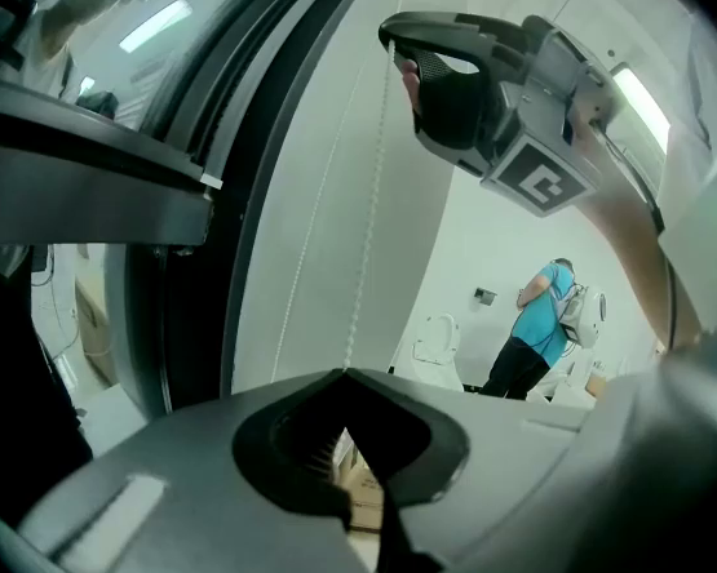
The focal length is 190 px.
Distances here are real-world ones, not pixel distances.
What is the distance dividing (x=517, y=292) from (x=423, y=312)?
1.111 m

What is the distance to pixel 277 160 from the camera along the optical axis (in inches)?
8.57

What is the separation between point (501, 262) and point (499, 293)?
0.321m

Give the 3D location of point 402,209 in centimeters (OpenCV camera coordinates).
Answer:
(5.2, -8.9, 21.5)

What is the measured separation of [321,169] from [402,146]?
105mm

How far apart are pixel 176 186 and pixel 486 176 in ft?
0.965

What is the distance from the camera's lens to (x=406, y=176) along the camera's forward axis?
0.683ft

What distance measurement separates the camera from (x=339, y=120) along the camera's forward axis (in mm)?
205

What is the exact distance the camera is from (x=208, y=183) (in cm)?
16.5

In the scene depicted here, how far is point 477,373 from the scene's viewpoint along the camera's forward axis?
197.7cm

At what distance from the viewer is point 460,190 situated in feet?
5.465

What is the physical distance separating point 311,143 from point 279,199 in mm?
86

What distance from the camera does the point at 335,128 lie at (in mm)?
207

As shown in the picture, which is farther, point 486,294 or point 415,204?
point 486,294

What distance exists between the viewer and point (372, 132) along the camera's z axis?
0.668 ft

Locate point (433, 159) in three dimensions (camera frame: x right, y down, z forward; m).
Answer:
(0.092, -0.151, 0.200)

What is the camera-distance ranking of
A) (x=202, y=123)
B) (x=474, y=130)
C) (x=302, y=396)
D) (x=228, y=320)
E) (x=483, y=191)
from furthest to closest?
(x=483, y=191)
(x=228, y=320)
(x=202, y=123)
(x=474, y=130)
(x=302, y=396)

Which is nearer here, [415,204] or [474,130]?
[474,130]

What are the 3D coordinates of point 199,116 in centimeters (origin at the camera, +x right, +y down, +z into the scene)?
(-18.0, -19.5, 13.5)

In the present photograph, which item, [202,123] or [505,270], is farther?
[505,270]

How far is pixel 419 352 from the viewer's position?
1.775m

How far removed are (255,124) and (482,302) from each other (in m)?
2.184

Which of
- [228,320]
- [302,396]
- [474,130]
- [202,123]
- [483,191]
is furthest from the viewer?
[483,191]
